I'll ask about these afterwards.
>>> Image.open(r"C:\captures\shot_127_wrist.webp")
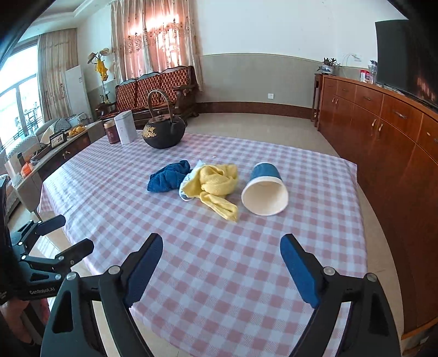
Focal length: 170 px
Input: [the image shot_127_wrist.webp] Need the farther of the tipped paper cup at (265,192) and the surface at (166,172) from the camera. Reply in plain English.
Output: The surface at (166,172), it's more distant.
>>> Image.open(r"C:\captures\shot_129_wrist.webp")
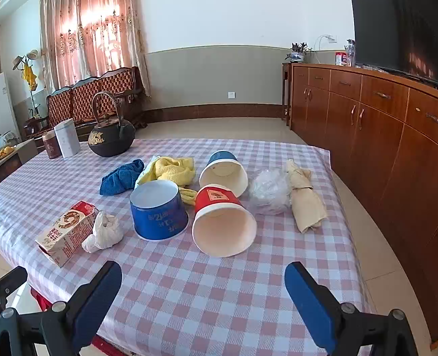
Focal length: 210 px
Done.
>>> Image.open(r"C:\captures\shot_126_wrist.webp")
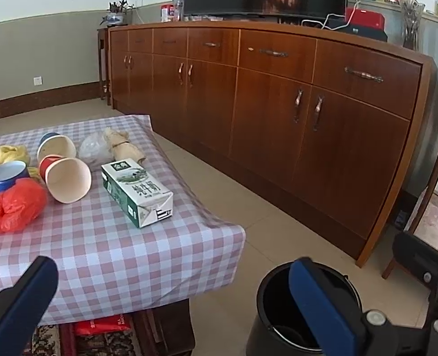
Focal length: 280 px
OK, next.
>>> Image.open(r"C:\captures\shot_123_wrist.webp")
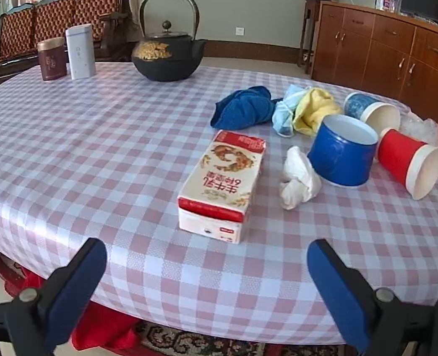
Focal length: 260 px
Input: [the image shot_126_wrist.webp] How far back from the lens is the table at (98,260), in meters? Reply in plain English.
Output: The depth is 0.294 m.
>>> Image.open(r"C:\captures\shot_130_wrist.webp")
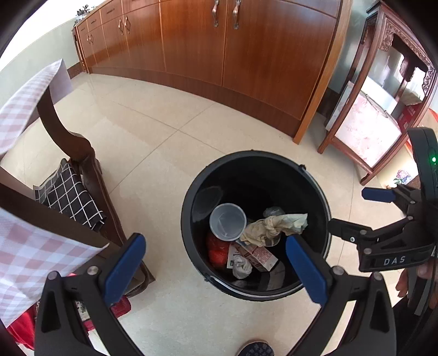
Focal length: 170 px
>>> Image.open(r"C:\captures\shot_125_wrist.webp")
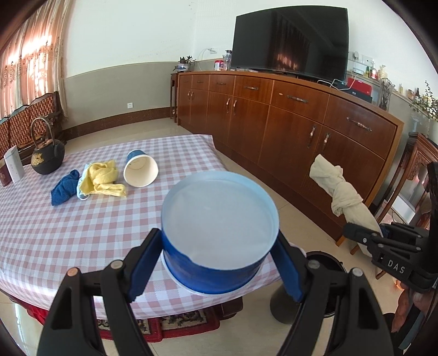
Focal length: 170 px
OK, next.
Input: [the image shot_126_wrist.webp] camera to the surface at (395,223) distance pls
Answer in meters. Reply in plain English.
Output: The depth is 1.187 m.
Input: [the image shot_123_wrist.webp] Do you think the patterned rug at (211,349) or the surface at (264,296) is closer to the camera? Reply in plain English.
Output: The surface at (264,296), it seems.
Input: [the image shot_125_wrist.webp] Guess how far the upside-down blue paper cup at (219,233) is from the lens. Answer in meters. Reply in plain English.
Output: That's 0.089 m.
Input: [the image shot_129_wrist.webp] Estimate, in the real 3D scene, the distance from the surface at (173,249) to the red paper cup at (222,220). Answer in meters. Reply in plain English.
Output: Straight line: 0.080 m.
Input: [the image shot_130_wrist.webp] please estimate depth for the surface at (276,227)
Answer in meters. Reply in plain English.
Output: The depth is 0.323 m.
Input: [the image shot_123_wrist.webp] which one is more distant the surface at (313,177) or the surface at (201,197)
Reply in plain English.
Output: That's the surface at (313,177).
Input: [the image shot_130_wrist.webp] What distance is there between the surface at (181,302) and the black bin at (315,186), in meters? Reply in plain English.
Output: They're about 0.413 m apart.
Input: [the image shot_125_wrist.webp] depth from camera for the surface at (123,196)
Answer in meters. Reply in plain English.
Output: The depth is 0.307 m.
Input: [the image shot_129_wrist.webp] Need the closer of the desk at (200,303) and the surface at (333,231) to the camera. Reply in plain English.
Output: The desk at (200,303) is closer.
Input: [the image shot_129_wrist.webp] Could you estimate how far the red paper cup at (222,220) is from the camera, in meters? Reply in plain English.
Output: It's 0.221 m away.
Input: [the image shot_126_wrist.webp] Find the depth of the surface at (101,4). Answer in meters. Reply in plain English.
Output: The camera is 2.281 m from the surface at (101,4).
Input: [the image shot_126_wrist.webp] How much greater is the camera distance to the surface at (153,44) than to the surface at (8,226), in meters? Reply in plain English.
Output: The surface at (153,44) is farther by 1.331 m.
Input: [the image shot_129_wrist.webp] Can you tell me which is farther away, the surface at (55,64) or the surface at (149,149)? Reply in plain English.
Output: My answer is the surface at (55,64).
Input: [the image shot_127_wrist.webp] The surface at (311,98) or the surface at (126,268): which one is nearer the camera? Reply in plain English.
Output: The surface at (126,268) is closest.
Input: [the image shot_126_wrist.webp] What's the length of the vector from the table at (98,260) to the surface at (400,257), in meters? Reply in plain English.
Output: Approximately 0.302 m.
